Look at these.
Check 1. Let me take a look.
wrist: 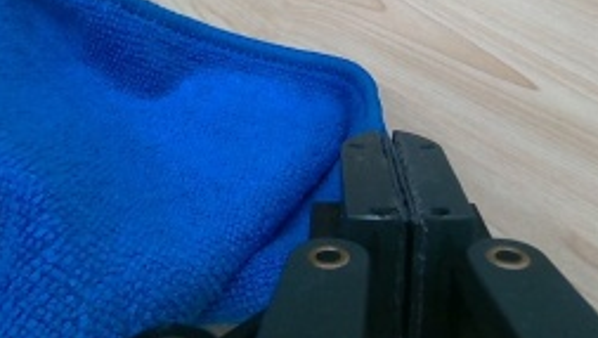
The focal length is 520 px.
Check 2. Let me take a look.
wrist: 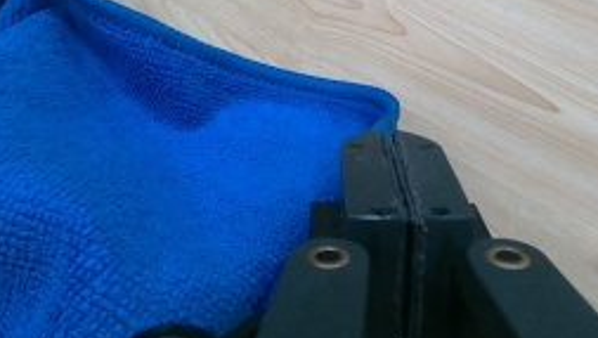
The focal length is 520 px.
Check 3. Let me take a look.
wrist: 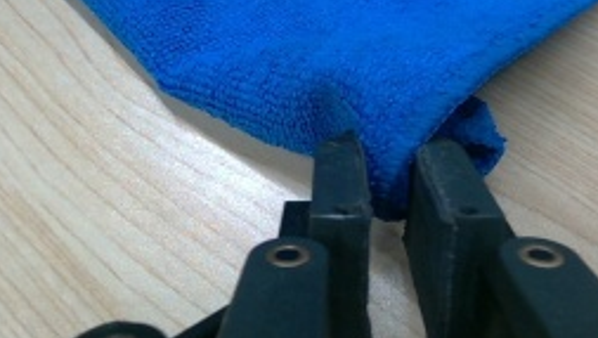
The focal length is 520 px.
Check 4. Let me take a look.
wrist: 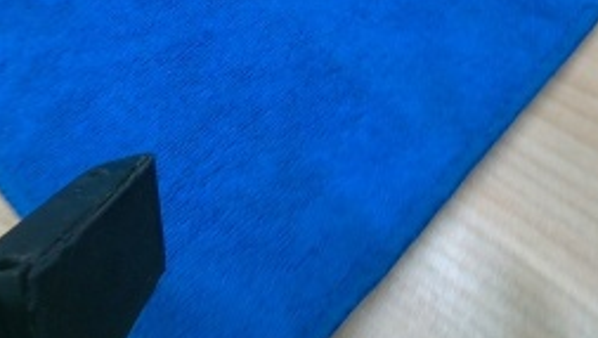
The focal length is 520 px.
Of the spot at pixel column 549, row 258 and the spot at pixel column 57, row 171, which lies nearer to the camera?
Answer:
The spot at pixel column 549, row 258.
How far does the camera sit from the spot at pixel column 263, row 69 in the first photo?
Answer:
Around 0.180 metres.
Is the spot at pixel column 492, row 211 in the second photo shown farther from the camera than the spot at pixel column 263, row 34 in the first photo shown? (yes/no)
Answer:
No.
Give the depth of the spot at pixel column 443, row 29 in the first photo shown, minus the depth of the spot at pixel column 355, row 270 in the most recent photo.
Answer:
0.079 metres.
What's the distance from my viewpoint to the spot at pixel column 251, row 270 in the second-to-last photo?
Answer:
Around 0.067 metres.
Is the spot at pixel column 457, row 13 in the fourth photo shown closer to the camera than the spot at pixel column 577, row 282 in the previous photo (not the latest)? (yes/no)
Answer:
No.
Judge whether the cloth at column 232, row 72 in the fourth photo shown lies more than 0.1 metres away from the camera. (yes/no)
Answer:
Yes.
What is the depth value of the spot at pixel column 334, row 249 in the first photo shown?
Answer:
Around 0.072 metres.
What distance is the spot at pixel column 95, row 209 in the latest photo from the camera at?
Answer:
Around 0.077 metres.
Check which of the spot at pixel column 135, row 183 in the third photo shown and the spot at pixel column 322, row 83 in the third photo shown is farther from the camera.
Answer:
The spot at pixel column 135, row 183 in the third photo shown.
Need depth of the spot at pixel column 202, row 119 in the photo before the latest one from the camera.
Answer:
Around 0.138 metres.
